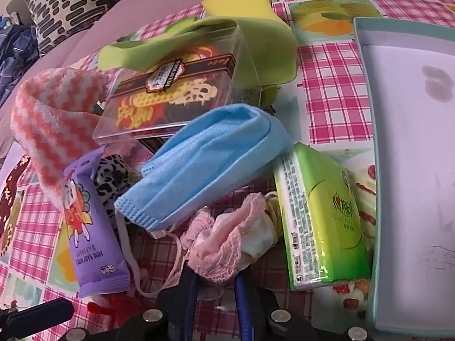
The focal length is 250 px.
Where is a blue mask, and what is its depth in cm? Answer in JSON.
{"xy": [225, 148], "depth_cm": 10.7}
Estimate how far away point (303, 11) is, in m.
0.231
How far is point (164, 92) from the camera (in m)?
0.147
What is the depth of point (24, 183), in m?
0.318
